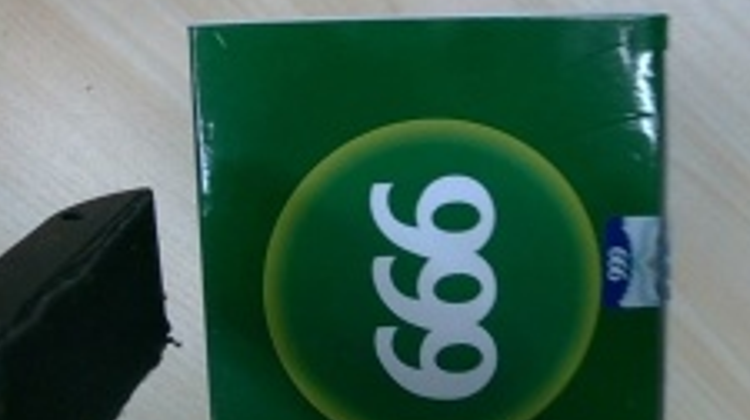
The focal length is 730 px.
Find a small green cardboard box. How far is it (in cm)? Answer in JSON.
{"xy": [431, 148], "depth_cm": 11.3}
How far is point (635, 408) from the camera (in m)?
0.119
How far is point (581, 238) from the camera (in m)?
0.116
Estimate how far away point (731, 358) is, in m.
0.200
